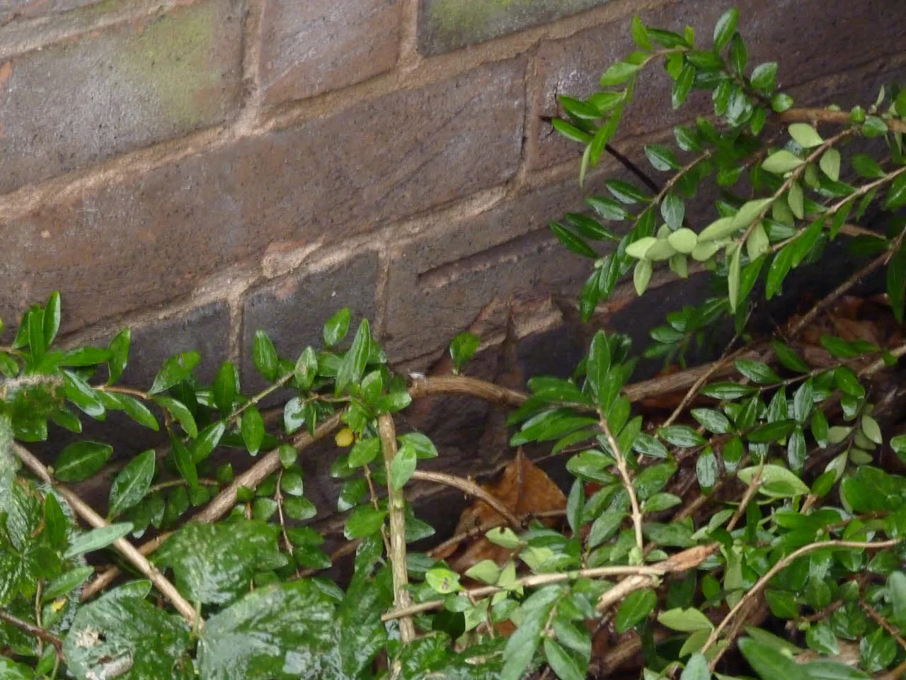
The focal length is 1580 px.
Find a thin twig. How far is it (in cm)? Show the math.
Location: (223, 497)
Opposite edges: (81, 596), (340, 414)
Size in pixels = sqrt((340 - 81)**2 + (596 - 414)**2) = 317 px
Physical size ~ 17.9 cm
Depth = focal length * physical size / size in pixels = 1580 * 17.9 / 317 = 89.2 cm
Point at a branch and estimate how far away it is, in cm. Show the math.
Location: (571, 576)
Opposite edges: (381, 617), (715, 549)
Size in pixels = sqrt((715 - 381)**2 + (617 - 549)**2) = 341 px
Physical size ~ 16.6 cm
Depth = focal length * physical size / size in pixels = 1580 * 16.6 / 341 = 76.9 cm
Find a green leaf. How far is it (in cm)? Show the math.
Location: (219, 557)
Opposite edges: (161, 566), (277, 546)
Size in pixels = sqrt((277 - 161)**2 + (566 - 546)**2) = 118 px
Physical size ~ 5.8 cm
Depth = focal length * physical size / size in pixels = 1580 * 5.8 / 118 = 77.7 cm
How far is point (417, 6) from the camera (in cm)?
89.7
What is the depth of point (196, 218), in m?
0.897
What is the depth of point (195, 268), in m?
0.915
